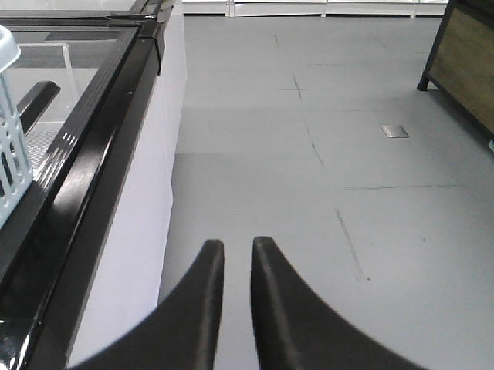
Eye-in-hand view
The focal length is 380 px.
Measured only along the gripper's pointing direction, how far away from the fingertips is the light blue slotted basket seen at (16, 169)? 0.234 m
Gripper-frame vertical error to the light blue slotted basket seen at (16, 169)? 0.061 m down
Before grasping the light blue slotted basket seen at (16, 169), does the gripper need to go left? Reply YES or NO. YES
